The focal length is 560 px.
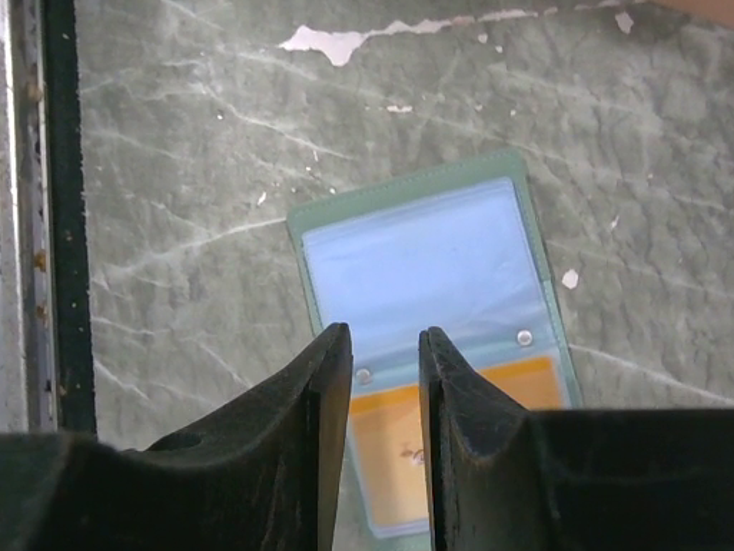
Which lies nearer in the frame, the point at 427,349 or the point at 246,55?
the point at 427,349

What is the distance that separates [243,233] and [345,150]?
0.060 meters

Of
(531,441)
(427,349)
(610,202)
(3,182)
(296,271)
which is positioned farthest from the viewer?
(3,182)

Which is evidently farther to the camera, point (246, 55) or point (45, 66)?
point (45, 66)

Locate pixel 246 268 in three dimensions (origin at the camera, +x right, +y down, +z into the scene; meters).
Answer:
(-0.054, -0.003, 0.261)

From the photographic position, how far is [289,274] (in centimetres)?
25.7

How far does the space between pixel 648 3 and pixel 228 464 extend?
0.254 m

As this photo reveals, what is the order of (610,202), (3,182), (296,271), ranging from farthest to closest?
(3,182)
(296,271)
(610,202)

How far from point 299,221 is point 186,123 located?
0.073m

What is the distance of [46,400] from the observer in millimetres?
292

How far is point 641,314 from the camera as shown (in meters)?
0.228

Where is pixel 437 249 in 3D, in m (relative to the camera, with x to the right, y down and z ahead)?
(0.030, -0.011, 0.235)

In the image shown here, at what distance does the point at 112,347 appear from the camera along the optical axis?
0.897 feet

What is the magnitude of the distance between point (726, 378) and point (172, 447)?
0.227 meters

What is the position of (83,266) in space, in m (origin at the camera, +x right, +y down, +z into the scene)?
(-0.139, -0.004, 0.285)

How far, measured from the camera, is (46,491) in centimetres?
3.4

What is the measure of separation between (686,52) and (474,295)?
0.136 metres

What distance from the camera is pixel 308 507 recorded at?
0.095 meters

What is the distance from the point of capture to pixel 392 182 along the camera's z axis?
0.805 ft

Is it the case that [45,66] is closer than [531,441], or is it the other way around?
[531,441]

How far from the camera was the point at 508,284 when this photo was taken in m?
0.230

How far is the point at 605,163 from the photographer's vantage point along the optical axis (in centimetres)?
23.2

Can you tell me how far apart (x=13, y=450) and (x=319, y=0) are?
25.9 centimetres
